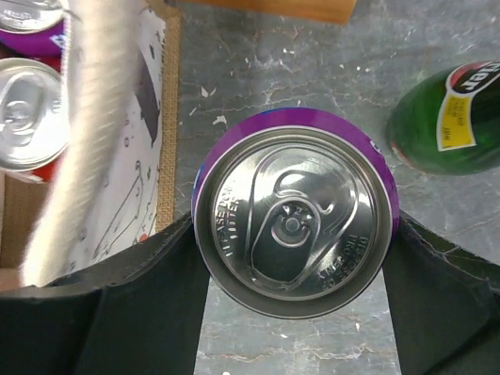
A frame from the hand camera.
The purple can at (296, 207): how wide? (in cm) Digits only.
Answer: 6.1
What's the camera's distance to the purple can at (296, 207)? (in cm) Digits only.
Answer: 10.6
